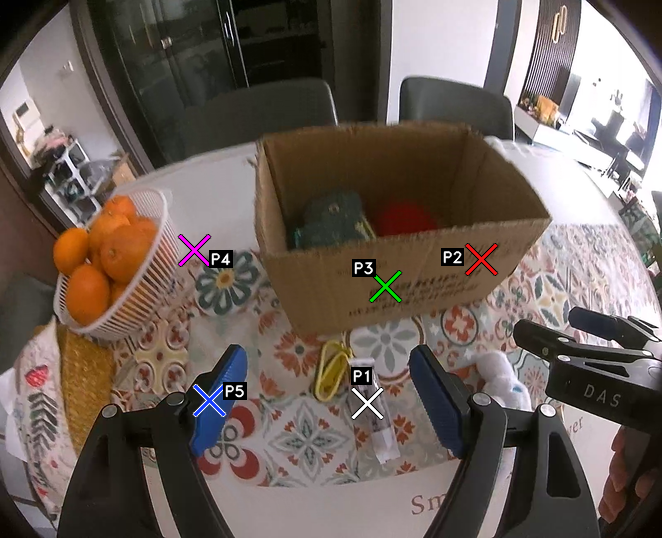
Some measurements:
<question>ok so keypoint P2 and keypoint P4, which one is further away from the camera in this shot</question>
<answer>keypoint P4</answer>
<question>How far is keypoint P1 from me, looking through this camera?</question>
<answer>about 21.1 cm</answer>
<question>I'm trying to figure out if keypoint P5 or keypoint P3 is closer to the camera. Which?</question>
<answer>keypoint P5</answer>
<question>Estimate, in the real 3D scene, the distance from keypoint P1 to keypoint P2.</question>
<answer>about 15.7 cm</answer>
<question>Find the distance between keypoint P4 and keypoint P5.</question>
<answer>about 31.6 cm</answer>
